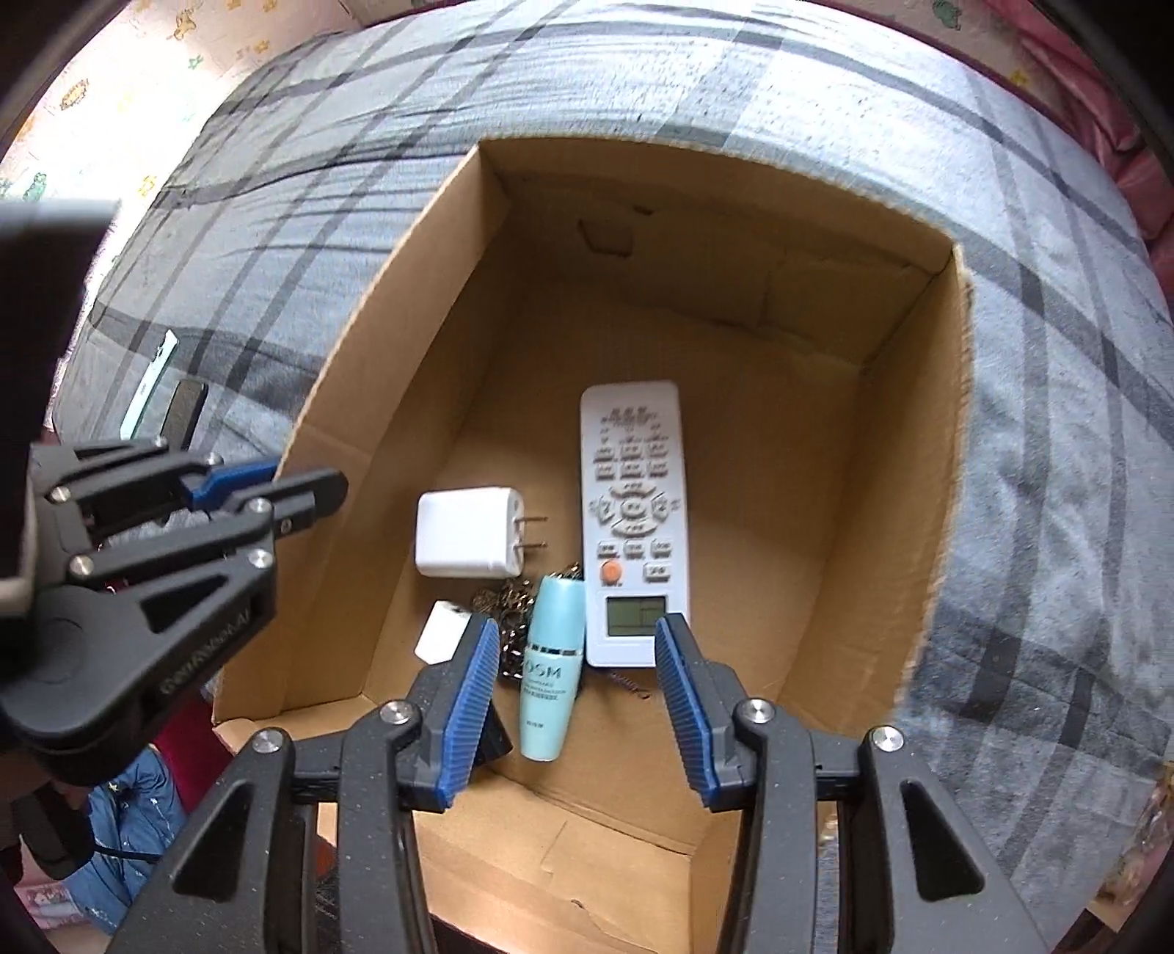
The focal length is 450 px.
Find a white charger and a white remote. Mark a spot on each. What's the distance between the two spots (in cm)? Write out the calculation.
White charger: at (467, 531), depth ~ 20.8 cm
White remote: at (633, 452), depth ~ 20.2 cm
Gap across the image ~ 8.5 cm
Depth gap = 20.8 - 20.2 = 0.6 cm
Distance = sqrt(gap across the image**2 + depth gap**2) = sqrt(8.5**2 + 0.6**2) = 8.5 cm
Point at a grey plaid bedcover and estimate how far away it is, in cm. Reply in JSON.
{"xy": [258, 312], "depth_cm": 32.7}
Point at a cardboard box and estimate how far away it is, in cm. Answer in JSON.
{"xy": [805, 316], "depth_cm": 19.4}
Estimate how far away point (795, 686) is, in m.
0.174
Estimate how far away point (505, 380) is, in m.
0.247
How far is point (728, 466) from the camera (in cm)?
21.4
